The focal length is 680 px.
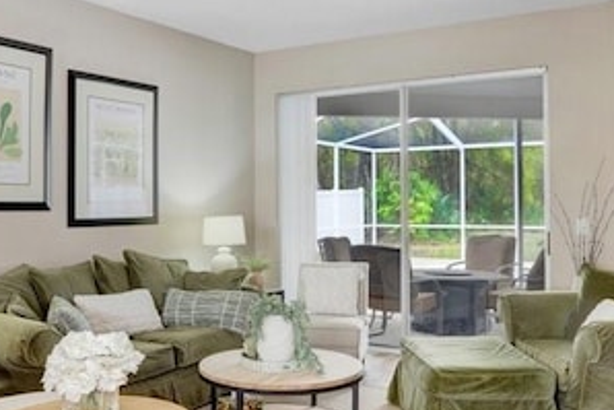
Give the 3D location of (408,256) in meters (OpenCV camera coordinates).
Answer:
(0.90, 0.46, 6.19)

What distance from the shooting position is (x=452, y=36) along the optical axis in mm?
5776

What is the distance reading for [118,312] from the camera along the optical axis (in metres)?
4.41

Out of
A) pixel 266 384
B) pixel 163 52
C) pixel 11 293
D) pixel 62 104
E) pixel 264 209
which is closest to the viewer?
pixel 266 384

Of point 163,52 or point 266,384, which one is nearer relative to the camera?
point 266,384

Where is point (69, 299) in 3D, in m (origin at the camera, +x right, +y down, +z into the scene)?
(-1.56, 0.62, 4.36)

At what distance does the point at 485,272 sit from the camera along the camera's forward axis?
591 centimetres

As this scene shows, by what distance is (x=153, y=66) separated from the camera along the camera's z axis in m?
5.55

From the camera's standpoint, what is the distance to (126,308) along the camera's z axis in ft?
14.7

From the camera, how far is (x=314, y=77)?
6.44 metres

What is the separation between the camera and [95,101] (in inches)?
197

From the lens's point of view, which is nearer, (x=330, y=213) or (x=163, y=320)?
(x=163, y=320)

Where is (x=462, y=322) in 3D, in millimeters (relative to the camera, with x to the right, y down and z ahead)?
(1339, 1021, 6019)

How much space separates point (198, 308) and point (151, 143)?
59.7 inches

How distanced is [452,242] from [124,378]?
4152 millimetres

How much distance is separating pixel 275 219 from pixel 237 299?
74.5 inches

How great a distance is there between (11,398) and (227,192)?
3556 millimetres

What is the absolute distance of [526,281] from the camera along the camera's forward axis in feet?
18.7

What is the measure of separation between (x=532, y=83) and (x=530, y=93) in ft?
0.27

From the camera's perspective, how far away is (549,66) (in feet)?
17.7

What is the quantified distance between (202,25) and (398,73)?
1.74 m

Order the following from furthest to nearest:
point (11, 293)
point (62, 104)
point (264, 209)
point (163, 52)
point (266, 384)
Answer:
1. point (264, 209)
2. point (163, 52)
3. point (62, 104)
4. point (11, 293)
5. point (266, 384)

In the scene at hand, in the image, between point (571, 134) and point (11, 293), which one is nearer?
point (11, 293)
